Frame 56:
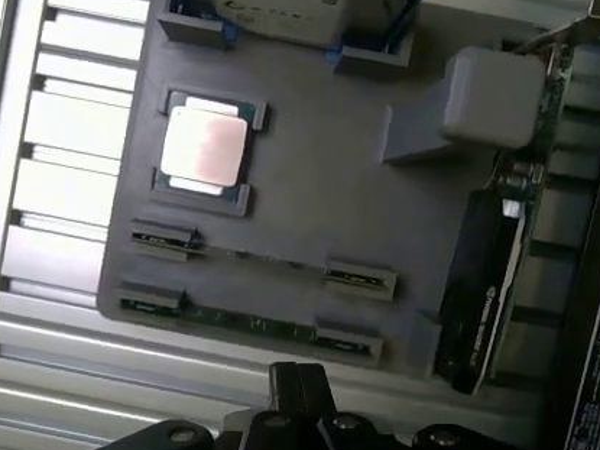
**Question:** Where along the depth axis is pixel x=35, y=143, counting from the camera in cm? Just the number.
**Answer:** 32.0

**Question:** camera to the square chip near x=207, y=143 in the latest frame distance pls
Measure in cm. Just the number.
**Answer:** 30.3

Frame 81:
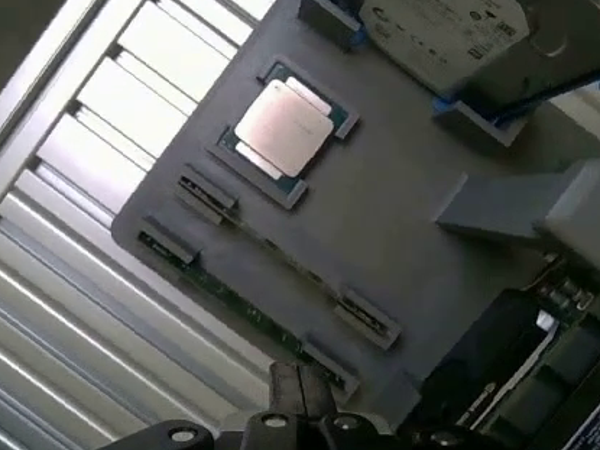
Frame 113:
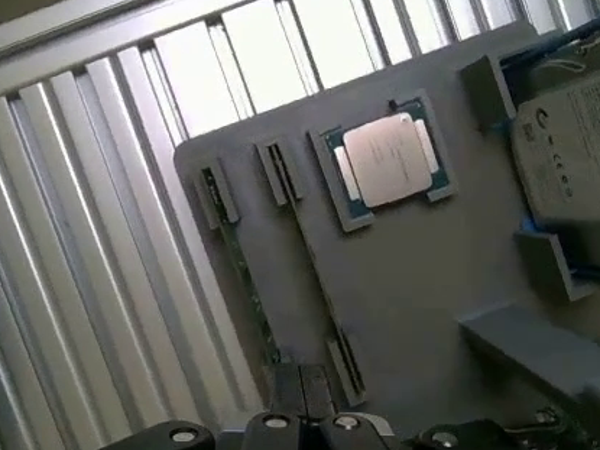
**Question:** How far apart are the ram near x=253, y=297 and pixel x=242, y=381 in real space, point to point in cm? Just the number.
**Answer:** 5.1

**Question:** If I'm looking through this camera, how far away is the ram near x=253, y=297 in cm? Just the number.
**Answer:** 31.3

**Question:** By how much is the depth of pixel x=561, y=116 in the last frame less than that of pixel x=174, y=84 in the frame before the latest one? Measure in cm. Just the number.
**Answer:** 6.1

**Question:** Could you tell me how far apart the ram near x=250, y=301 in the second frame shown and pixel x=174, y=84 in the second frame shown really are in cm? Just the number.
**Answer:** 13.1

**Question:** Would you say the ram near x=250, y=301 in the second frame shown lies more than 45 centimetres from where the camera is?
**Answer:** no

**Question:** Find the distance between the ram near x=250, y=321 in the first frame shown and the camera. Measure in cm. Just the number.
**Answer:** 32.5

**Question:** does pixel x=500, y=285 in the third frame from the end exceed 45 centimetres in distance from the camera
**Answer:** no

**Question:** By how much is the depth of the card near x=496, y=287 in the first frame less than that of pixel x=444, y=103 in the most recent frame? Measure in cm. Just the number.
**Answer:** 6.3

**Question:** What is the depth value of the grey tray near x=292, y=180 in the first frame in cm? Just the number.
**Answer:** 32.1

